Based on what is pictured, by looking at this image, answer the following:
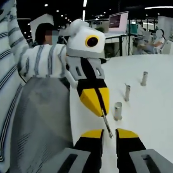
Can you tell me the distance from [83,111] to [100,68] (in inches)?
6.60

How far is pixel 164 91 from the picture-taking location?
0.840ft

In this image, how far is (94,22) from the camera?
4.315 m

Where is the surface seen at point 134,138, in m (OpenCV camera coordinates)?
(0.043, 0.051, 0.064)

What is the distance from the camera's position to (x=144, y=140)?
156mm

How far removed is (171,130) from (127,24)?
2.061 meters

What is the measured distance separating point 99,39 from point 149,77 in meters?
0.360

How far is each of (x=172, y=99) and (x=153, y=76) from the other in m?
0.180

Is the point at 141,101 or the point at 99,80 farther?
the point at 141,101

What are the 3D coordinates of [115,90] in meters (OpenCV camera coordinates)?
(0.114, 0.015, 0.338)

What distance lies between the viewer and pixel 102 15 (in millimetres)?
4011

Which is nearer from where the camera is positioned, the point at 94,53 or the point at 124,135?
the point at 124,135

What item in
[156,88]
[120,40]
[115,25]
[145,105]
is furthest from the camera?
[120,40]

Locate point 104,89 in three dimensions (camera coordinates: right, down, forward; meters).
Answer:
(0.031, 0.004, 0.150)

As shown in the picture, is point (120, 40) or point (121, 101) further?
point (120, 40)

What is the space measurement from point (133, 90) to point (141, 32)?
330.2 cm

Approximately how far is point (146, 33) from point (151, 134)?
328.8cm

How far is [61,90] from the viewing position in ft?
1.204

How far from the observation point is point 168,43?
5.876 ft

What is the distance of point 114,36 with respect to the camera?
621mm

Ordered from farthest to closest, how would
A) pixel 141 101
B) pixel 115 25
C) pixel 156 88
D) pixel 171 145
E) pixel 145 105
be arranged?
pixel 115 25, pixel 156 88, pixel 141 101, pixel 145 105, pixel 171 145

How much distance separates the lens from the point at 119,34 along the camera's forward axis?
61.2 cm

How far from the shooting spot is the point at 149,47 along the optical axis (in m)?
1.603
